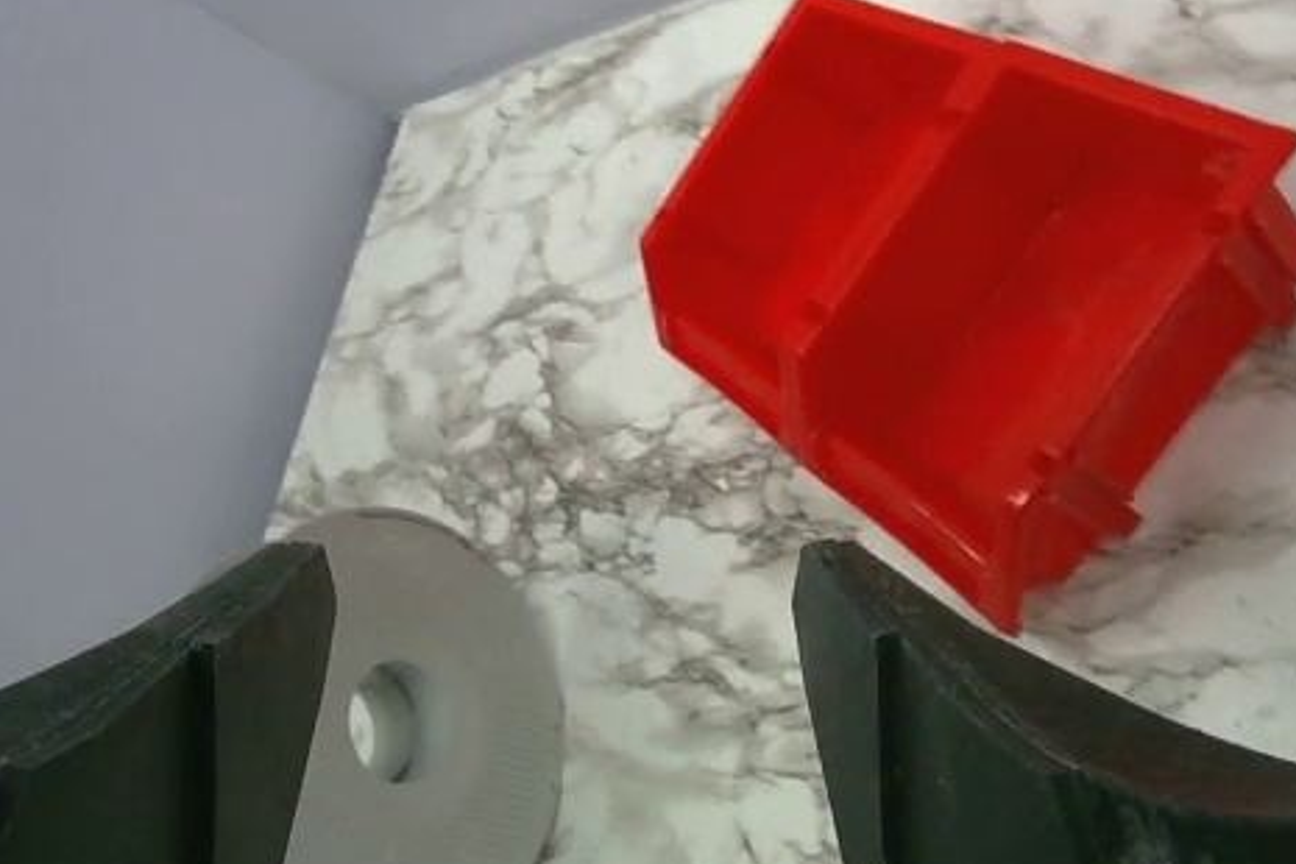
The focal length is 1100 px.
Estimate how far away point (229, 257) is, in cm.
89.8
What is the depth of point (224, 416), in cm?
89.6
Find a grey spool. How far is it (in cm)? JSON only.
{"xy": [416, 840], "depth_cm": 48.1}
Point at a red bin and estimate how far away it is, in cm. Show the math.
Location: (968, 263)
Opposite edges: (806, 465), (1111, 77)
Size in pixels = √((1111 − 806)² + (465 − 77)²) = 494 px
Real size ≈ 18.3 cm
Depth = focal length × real size ÷ size in pixels = 1100 × 18.3 ÷ 494 = 40.7 cm
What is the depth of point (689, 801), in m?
0.49
